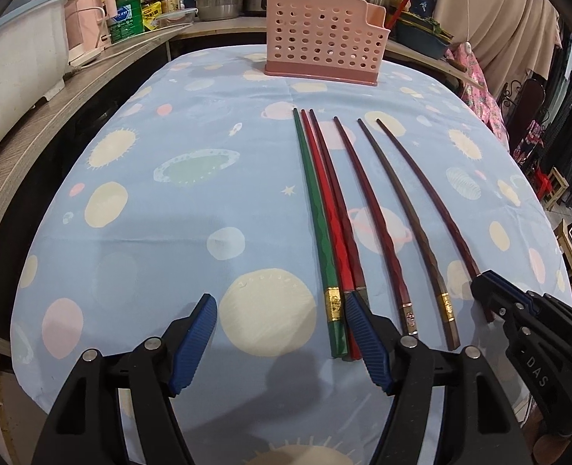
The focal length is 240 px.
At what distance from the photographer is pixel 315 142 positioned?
0.206 m

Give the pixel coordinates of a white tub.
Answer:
(10, 72)

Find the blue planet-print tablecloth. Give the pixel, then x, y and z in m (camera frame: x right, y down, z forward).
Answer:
(186,222), at (-0.068, -0.007, 0.153)

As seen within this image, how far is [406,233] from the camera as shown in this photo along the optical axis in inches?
6.29

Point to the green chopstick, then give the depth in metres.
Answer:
[321,233], 0.151 metres

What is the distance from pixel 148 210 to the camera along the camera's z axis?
156 millimetres

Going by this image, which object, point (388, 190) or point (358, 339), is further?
point (388, 190)

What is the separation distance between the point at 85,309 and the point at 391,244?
21.6 centimetres

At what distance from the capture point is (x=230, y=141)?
20.1cm

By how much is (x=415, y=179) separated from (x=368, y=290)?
0.123 metres

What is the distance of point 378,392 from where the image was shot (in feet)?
0.335

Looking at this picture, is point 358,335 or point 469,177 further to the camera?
point 469,177

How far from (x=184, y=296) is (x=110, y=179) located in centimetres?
14.3

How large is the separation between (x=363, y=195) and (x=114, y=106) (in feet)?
1.846

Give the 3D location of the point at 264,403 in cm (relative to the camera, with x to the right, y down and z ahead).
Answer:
(-1.0, 8.8, 9.8)

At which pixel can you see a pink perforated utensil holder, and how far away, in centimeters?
[323,37], 24.6 centimeters

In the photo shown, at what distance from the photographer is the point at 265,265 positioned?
14.1 centimetres

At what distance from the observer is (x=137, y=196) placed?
0.533 ft

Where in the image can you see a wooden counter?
[48,113]

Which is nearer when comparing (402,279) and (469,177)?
(402,279)

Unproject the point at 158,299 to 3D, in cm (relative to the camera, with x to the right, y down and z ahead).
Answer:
(-7.6, 4.0, 12.3)

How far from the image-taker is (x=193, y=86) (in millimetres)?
272
